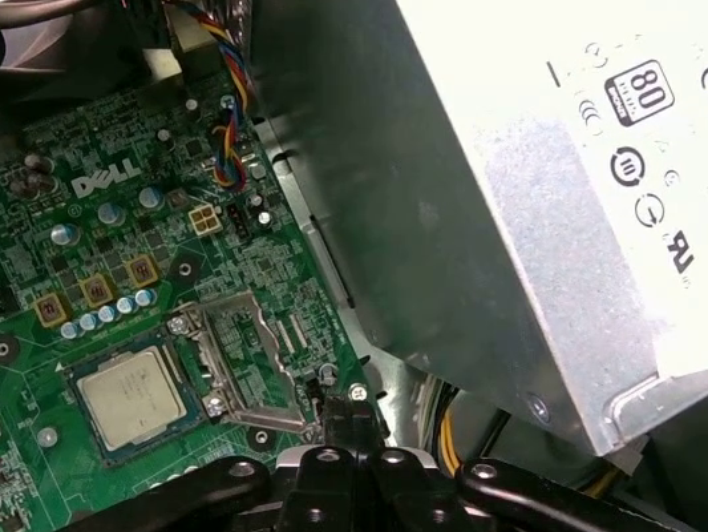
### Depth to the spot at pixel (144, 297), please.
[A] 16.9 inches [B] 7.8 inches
B

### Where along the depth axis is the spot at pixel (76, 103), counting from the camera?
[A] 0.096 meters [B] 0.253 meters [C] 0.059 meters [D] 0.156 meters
D

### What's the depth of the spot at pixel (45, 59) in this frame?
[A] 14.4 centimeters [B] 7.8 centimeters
A

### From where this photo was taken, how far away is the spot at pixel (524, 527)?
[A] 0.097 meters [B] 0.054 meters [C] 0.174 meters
A

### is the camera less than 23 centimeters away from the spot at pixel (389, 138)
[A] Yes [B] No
A

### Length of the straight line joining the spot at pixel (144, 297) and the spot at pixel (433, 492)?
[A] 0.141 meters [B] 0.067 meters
A

